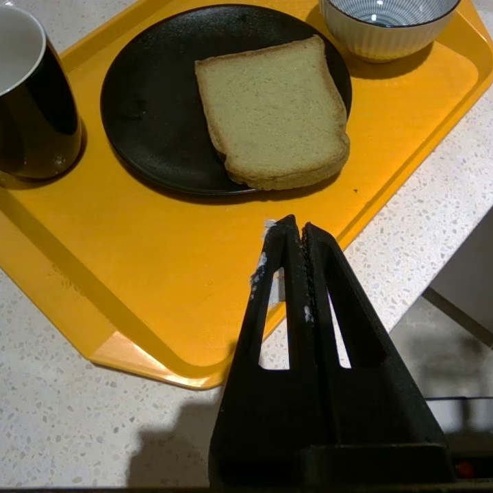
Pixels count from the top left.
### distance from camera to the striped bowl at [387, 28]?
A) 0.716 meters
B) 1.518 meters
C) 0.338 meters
C

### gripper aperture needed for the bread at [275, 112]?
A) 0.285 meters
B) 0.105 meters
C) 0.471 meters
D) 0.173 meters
B

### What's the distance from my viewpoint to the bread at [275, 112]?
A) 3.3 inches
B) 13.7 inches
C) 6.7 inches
B

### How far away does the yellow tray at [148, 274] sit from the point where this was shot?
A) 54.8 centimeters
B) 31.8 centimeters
B

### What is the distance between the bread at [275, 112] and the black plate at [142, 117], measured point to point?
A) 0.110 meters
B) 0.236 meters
A

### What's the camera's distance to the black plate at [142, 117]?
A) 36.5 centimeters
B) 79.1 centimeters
A

